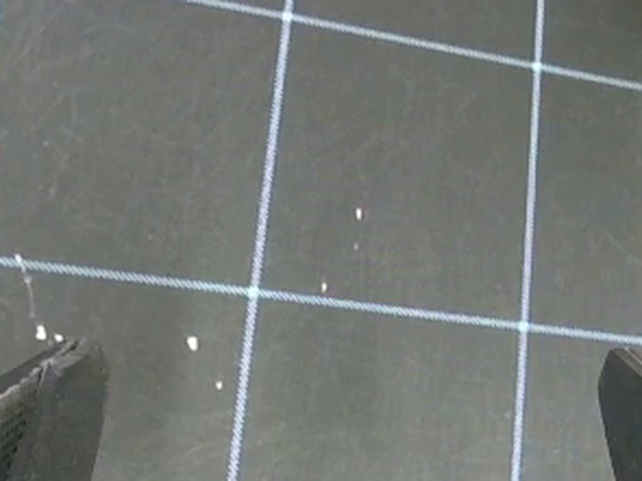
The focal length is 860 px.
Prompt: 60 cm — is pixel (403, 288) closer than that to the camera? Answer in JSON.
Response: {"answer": true}

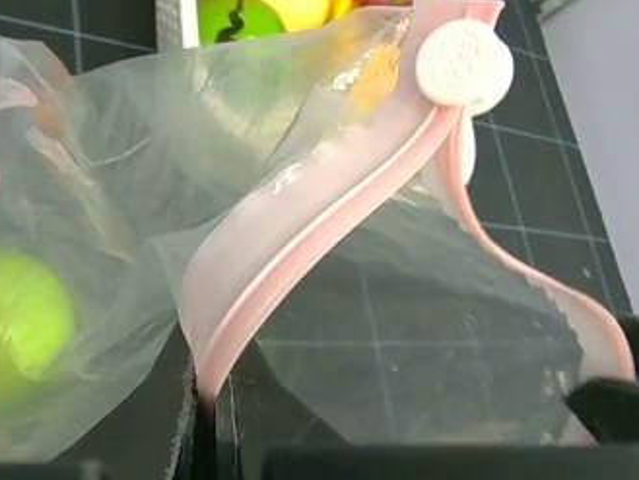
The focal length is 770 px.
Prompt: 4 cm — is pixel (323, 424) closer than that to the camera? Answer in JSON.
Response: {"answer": false}

